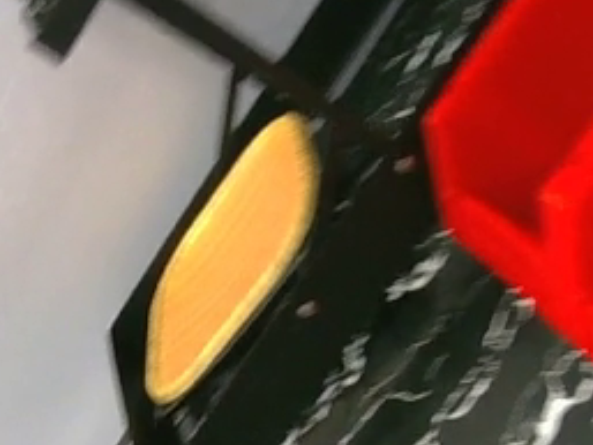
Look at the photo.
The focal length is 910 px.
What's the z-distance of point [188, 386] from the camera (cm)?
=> ~59.3 cm.
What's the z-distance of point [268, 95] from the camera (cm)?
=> ~74.9 cm.
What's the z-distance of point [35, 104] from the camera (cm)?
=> ~73.1 cm.
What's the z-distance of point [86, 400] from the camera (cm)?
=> ~82.2 cm.
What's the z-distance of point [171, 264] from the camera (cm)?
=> ~75.4 cm.
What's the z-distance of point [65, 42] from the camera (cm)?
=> ~44.2 cm.
